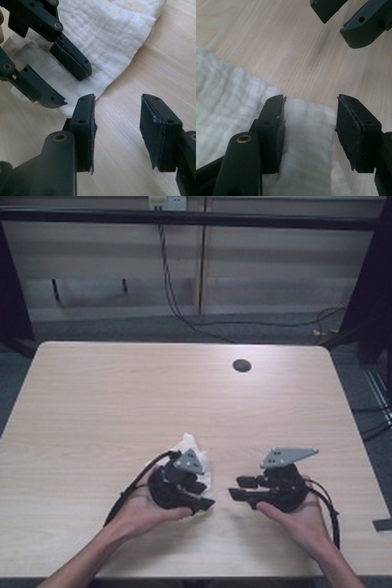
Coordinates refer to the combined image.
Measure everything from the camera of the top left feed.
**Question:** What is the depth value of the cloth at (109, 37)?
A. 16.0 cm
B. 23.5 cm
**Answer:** A.

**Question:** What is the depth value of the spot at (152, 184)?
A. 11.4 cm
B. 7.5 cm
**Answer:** A.

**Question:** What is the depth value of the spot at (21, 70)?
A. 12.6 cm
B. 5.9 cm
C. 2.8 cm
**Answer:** A.

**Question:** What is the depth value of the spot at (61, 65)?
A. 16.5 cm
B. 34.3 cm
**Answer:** A.

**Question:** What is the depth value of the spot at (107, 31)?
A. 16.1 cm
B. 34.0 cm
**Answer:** A.

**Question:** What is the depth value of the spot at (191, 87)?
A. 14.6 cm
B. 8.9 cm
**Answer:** A.

